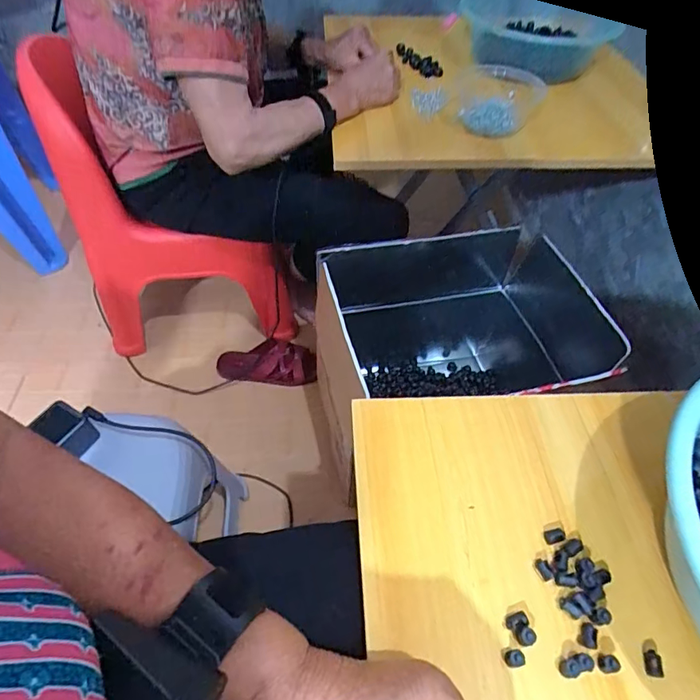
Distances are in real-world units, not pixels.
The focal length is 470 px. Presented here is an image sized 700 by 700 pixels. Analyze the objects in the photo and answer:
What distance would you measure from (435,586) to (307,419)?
0.671m

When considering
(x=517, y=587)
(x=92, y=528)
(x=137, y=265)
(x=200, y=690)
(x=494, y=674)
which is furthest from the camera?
(x=137, y=265)

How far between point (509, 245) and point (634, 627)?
0.670 metres

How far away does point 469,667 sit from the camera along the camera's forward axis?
0.304 meters

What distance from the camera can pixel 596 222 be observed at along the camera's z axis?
1.085m

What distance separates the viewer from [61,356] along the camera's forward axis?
103.6 centimetres

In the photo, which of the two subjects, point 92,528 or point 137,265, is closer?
point 92,528

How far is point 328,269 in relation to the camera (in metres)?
0.797

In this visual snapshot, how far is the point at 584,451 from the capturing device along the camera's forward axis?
40.3 cm

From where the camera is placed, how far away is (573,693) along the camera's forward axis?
29.8 centimetres

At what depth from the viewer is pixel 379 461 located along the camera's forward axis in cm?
39.5

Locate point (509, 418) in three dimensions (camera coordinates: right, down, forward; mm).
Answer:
(143, 62, 419)

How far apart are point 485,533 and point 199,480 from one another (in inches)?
17.43

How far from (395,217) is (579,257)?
57.5cm

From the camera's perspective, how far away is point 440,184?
1279mm

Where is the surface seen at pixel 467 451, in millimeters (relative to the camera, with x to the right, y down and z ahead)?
(100, 87, 400)

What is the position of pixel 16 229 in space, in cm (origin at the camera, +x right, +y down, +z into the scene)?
(-74.5, -27.0, 104.9)

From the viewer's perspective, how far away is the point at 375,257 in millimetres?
809

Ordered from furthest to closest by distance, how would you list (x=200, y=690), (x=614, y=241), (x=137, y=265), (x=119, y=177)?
1. (x=614, y=241)
2. (x=137, y=265)
3. (x=119, y=177)
4. (x=200, y=690)

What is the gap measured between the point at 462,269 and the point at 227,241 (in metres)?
0.443

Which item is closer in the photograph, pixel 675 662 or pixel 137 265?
pixel 675 662

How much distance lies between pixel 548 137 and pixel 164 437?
0.960 m

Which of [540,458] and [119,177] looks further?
[119,177]
